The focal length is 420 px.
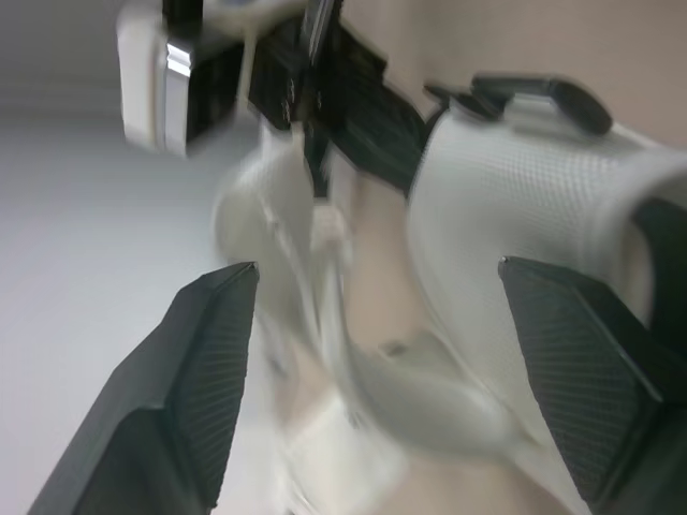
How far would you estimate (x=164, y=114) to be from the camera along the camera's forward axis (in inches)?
6.24

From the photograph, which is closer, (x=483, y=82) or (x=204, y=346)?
(x=204, y=346)

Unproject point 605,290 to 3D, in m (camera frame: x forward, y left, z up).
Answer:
(0.071, -0.044, -0.006)

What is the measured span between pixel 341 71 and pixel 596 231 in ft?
0.469

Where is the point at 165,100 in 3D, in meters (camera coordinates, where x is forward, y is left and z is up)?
(0.155, 0.065, 0.057)

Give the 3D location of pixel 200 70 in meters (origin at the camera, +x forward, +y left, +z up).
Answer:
(0.150, 0.051, 0.066)

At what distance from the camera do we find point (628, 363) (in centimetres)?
6.0

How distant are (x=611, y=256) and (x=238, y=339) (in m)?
0.076

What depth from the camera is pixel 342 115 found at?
0.195 metres

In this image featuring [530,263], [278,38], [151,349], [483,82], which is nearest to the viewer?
[151,349]

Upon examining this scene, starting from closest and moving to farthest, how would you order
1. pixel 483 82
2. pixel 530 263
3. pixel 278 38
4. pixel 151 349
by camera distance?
pixel 151 349 < pixel 530 263 < pixel 483 82 < pixel 278 38

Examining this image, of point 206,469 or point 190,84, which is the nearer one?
point 206,469

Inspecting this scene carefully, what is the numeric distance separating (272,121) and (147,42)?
0.214 ft

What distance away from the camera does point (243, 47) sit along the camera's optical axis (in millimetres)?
172

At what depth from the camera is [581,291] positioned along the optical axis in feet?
0.234

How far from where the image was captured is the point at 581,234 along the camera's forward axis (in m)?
0.087

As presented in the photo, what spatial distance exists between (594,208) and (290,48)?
0.473 ft

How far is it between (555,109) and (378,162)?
0.102 m

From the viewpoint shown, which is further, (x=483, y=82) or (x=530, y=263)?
(x=483, y=82)

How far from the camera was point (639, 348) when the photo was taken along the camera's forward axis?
61 mm

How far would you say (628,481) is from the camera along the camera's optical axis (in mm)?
62

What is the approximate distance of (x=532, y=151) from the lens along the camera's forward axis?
9.7 cm

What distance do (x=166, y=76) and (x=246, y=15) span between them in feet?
0.163
